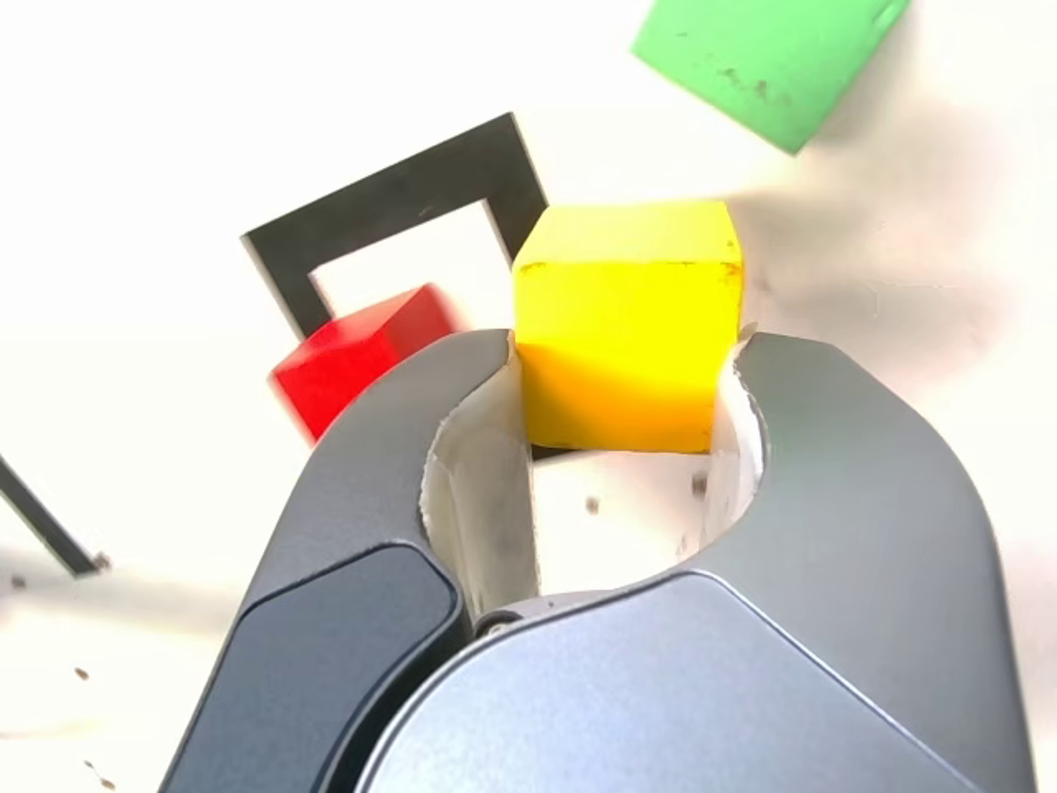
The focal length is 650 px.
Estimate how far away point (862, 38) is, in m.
0.114
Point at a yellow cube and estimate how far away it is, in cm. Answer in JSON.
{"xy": [625, 339], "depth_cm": 10.8}
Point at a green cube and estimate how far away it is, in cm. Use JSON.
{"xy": [768, 58], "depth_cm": 11.9}
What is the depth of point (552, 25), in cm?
15.8
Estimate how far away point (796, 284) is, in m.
0.176
